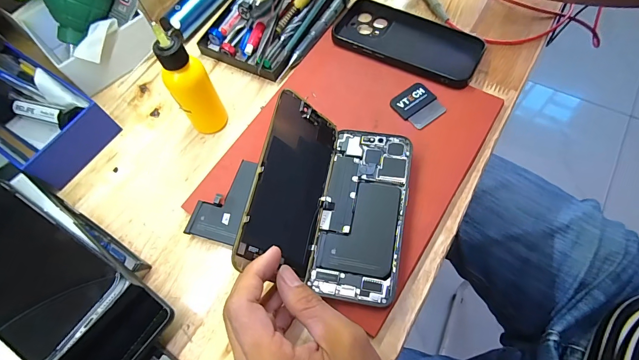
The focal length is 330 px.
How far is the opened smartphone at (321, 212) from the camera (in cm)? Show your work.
Edges: (377, 132), (326, 298)
True size across the line of sight ≈ 13.0 cm
Apparent size = √((377 - 326)² + (298 - 132)²) = 174 px
Depth = focal length × true size / apparent size = 330 × 13.0 / 174 = 24.7 cm
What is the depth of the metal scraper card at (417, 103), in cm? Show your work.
Edges: (404, 90), (430, 123)
True size across the line of sight ≈ 4.0 cm
Apparent size = √((430 - 404)² + (123 - 90)²) = 42 px
Depth = focal length × true size / apparent size = 330 × 4.0 / 42 = 31.4 cm
